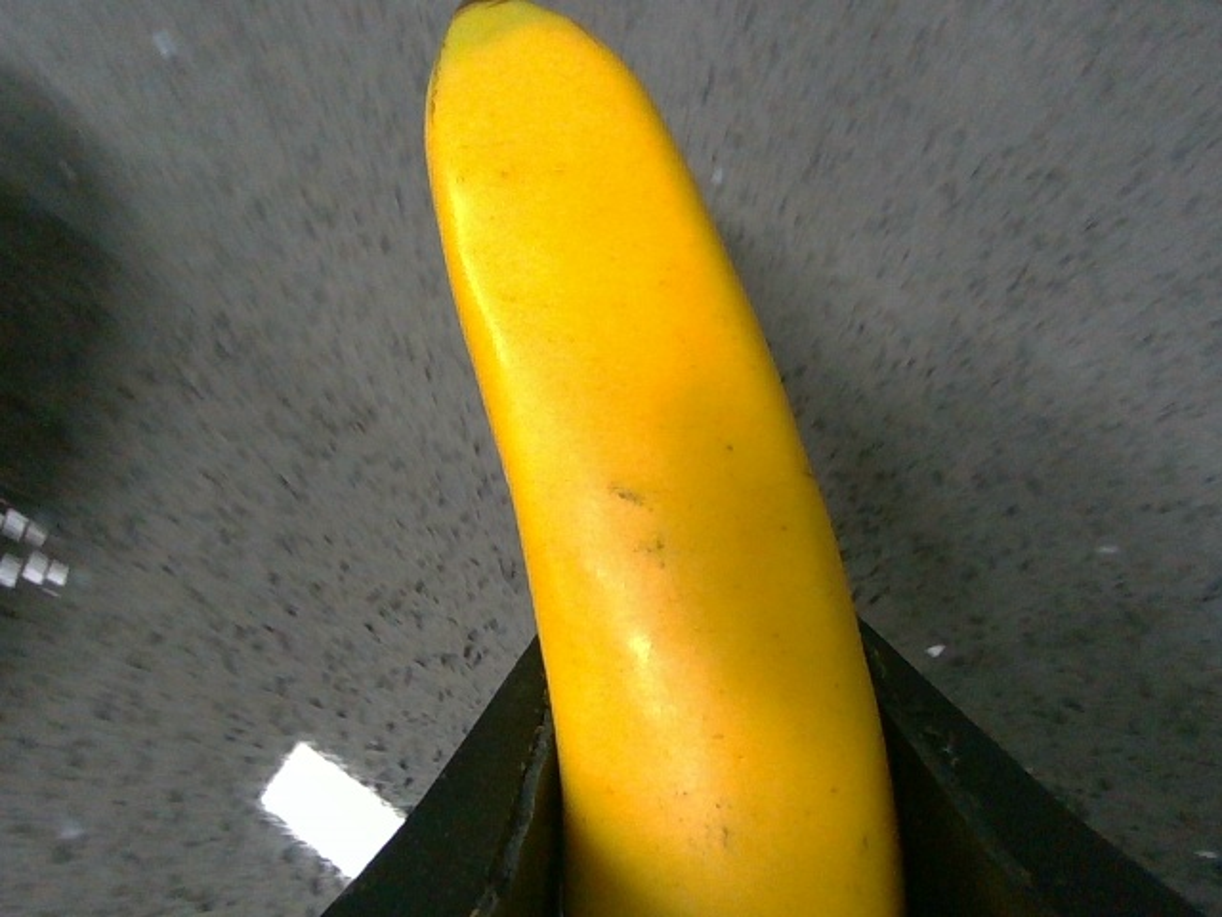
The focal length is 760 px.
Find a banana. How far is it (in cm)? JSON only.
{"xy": [718, 736], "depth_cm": 6.7}
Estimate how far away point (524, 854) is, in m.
0.064
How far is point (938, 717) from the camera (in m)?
0.076
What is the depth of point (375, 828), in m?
0.143
